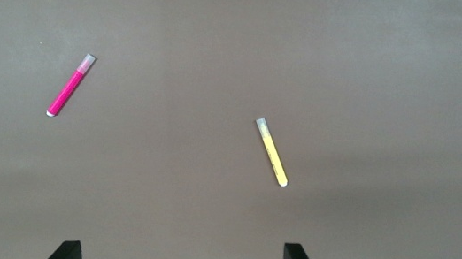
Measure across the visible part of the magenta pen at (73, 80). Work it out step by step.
Real size ≈ 13.6 cm
Endpoints: (49, 116), (92, 55)
Apparent size = √((92 - 49)² + (116 - 55)²) = 75 px
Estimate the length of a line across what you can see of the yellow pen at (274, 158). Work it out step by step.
Real size ≈ 13.4 cm
Endpoints: (259, 118), (284, 185)
Apparent size = √((284 - 259)² + (185 - 118)²) = 72 px
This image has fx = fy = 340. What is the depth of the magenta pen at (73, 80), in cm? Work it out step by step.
Depth = focal length · real size / apparent size = 340 · 13.6 / 75 = 61.7 cm
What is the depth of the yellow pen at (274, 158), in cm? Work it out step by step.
Depth = focal length · real size / apparent size = 340 · 13.4 / 72 = 63.3 cm
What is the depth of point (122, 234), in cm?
65.2
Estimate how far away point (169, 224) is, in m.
0.649
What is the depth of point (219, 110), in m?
0.620
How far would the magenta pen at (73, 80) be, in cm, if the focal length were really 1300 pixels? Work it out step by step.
Depth = focal length · real size / apparent size = 1300 · 13.6 / 75 = 235.7 cm
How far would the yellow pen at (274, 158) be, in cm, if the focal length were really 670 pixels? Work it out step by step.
Depth = focal length · real size / apparent size = 670 · 13.4 / 72 = 124.7 cm
